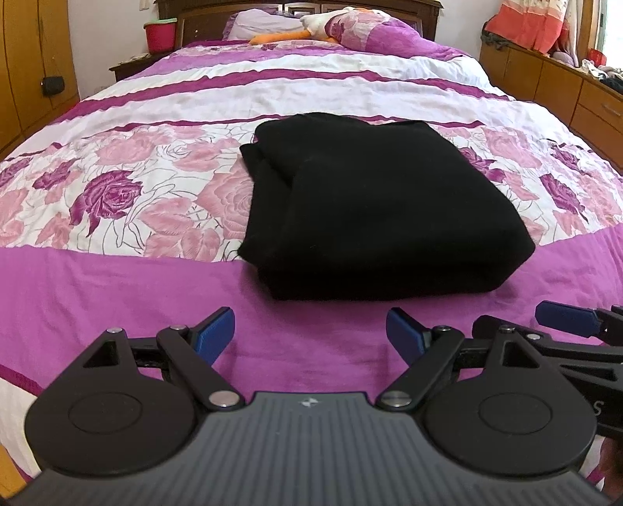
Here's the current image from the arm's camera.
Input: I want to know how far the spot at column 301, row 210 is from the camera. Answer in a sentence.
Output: The distance from the camera to the spot at column 301, row 210 is 16 cm.
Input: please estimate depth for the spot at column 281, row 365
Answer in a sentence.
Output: The distance between the lens and the spot at column 281, row 365 is 15 cm.
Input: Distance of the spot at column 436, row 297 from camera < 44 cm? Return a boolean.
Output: True
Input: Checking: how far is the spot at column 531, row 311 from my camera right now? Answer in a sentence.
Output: The spot at column 531, row 311 sits 18 cm from the camera.
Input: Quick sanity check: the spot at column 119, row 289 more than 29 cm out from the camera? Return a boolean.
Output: False
